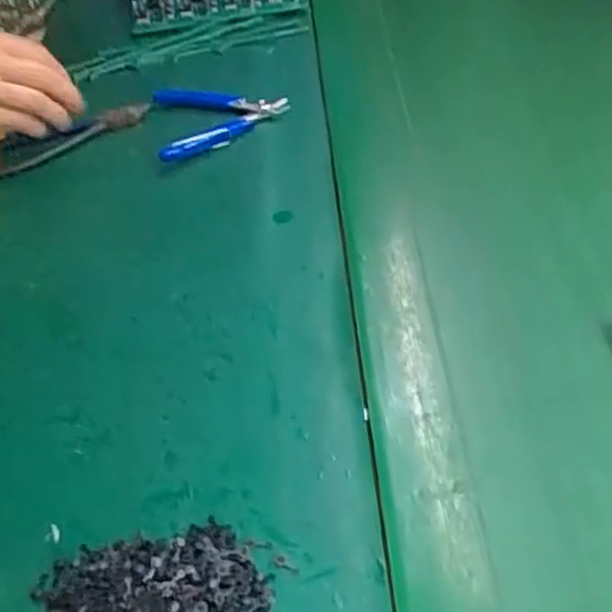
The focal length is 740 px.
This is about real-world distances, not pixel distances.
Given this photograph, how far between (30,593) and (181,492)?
0.304 feet

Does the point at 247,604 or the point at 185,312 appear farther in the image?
the point at 185,312

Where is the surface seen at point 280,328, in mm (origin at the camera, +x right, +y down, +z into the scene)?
(-17, 16, 503)

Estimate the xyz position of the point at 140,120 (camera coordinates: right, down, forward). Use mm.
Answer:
(-151, -168, 681)

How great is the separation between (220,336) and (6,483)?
0.527ft

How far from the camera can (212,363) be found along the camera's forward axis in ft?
1.58

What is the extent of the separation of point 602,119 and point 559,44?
196mm

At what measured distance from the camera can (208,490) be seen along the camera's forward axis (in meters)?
0.42

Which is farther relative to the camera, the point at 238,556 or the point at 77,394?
the point at 77,394

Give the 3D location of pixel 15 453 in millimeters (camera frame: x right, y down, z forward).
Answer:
(-177, 90, 447)

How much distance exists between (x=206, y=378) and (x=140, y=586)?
14.6 centimetres

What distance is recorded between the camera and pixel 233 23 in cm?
81.5

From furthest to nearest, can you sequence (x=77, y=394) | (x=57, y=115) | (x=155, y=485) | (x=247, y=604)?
(x=57, y=115) > (x=77, y=394) > (x=155, y=485) > (x=247, y=604)

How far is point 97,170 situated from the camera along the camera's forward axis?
26.56 inches

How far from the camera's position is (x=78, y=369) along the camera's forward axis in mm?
500

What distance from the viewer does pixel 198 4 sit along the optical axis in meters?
0.82

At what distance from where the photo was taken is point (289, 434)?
440 millimetres

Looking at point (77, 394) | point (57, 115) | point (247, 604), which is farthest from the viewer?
point (57, 115)

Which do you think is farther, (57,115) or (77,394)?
(57,115)

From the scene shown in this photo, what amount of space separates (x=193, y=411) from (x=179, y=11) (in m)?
0.55

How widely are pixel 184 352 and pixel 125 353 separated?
0.138ft

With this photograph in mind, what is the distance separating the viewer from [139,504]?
0.41m

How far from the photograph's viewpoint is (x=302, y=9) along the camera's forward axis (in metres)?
0.81
